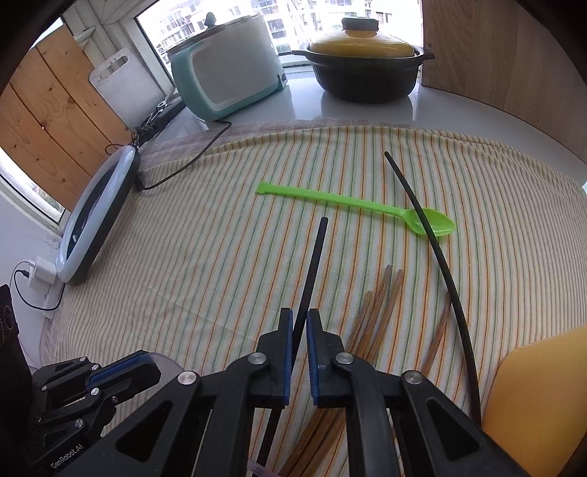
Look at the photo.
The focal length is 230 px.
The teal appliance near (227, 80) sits 24 cm from the camera.
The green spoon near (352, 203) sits 17 cm from the camera.
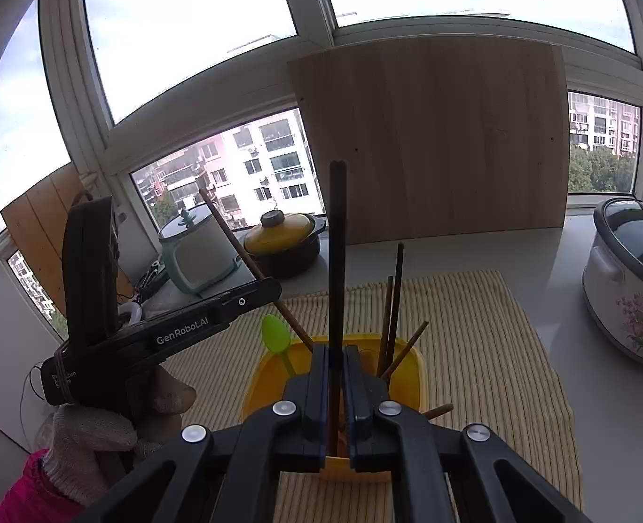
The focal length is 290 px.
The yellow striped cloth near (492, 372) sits 30 cm from the camera.
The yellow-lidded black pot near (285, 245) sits 55 cm from the camera.
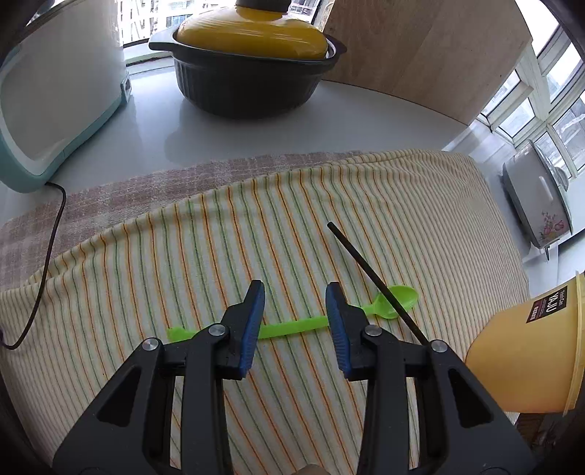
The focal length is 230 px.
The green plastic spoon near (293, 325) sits 13 cm from the camera.
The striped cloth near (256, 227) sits 15 cm from the camera.
